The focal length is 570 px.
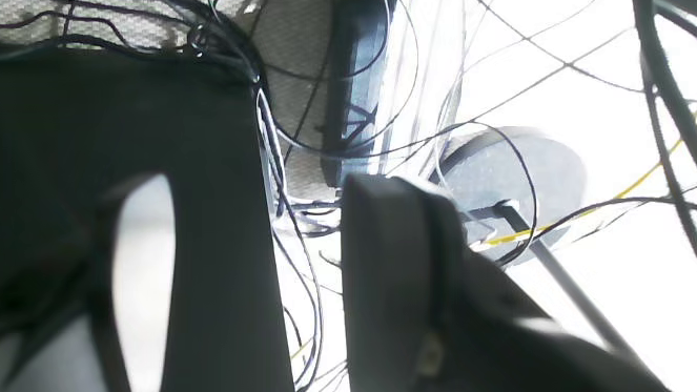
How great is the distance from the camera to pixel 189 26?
58.4 cm

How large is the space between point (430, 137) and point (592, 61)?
0.672 ft

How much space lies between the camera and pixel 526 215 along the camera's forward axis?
84.0 centimetres

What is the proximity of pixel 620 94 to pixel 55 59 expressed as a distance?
0.657m

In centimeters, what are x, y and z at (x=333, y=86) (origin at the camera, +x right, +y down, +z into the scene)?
(-1.9, -11.8, 63.9)

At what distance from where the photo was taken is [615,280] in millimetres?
918

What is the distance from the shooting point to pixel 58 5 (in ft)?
1.804

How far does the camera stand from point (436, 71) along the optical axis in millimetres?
680

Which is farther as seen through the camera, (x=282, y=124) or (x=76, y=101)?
(x=282, y=124)

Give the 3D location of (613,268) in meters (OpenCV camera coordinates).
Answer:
(0.390, 0.111, 0.905)

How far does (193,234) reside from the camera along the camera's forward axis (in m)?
0.349

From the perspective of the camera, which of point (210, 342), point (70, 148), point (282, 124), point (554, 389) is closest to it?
point (554, 389)

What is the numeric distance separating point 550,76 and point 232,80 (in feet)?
1.276

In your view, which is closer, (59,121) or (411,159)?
(59,121)

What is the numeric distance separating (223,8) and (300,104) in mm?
130

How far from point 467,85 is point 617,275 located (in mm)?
415

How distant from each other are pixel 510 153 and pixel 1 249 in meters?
0.626

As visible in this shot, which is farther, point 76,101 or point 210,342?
point 76,101

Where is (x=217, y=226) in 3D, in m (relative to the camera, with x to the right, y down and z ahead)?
(-0.086, 0.020, 0.362)

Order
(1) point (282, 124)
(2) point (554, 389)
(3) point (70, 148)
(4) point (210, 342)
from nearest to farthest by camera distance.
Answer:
1. (2) point (554, 389)
2. (4) point (210, 342)
3. (3) point (70, 148)
4. (1) point (282, 124)

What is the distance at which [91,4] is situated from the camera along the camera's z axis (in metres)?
0.556

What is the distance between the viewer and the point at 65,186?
378mm

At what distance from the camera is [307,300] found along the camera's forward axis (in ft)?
2.298
